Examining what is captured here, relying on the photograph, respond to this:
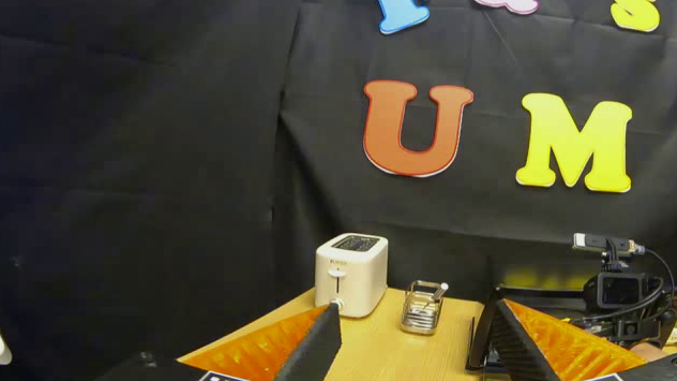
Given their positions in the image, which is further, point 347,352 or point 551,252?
point 551,252

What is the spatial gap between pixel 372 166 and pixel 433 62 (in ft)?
1.268

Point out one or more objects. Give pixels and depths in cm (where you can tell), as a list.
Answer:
- oven (531,298)
- glass jar (423,305)
- white toaster (351,273): 63.2 cm

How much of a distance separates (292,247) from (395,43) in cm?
76.5

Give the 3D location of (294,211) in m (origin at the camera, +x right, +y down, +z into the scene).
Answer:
(-0.137, 0.074, 1.038)

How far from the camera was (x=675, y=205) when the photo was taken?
0.591m

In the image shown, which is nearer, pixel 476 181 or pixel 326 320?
pixel 326 320

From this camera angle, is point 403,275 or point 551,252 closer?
point 551,252

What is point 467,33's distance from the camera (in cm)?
86.1

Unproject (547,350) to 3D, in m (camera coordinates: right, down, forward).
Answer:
(0.066, 0.065, 0.089)

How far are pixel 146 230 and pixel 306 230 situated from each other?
0.478m

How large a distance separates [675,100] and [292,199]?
1.214 m

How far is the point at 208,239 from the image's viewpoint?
866 mm

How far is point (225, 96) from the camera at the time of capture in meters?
0.838

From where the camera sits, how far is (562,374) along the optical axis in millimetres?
73

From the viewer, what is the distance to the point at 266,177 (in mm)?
992

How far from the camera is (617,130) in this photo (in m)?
0.702

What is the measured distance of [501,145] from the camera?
2.712 ft
